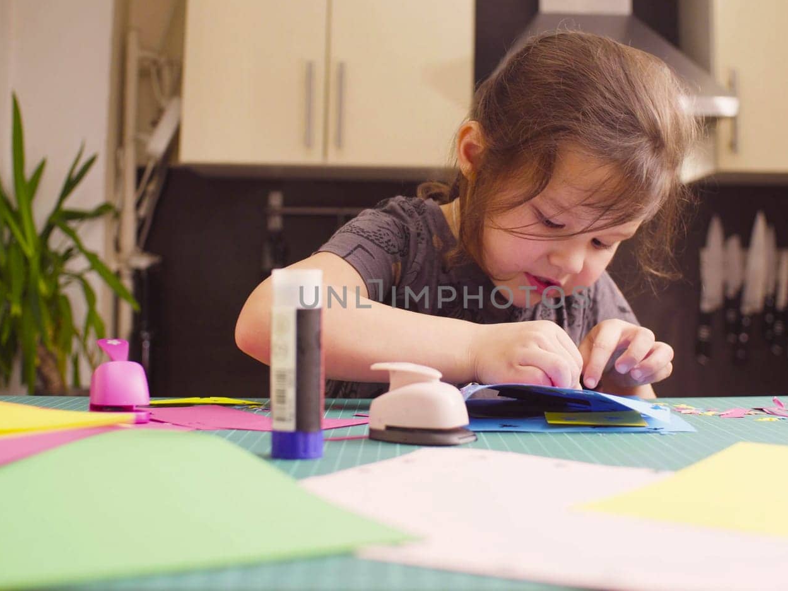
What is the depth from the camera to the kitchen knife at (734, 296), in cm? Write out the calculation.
Edges: (734, 234), (734, 343)
Physical size across the line of sight ≈ 32.9 cm
Size in pixels = 343 - 234 = 109 px
Focal length ≈ 750 px
Depth = focal length · physical size / size in pixels = 750 · 32.9 / 109 = 226.4 cm
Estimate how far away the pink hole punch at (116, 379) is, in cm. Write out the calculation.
Edges: (118, 338), (118, 411)
Physical size across the line of sight ≈ 7.5 cm
Size in pixels = 411 - 338 = 73 px
Depth = focal length · physical size / size in pixels = 750 · 7.5 / 73 = 77.1 cm
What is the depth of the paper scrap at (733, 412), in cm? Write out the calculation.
Edges: (719, 413), (752, 412)
Physical size across the line of sight ≈ 3.8 cm
Size in pixels = √((752 - 719)² + (413 - 412)²) = 33 px
Depth = focal length · physical size / size in pixels = 750 · 3.8 / 33 = 86.4 cm
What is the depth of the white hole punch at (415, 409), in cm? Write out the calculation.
Edges: (368, 435), (476, 435)
Physical size across the line of sight ≈ 8.9 cm
Size in pixels = 476 - 368 = 108 px
Depth = focal length · physical size / size in pixels = 750 · 8.9 / 108 = 61.8 cm
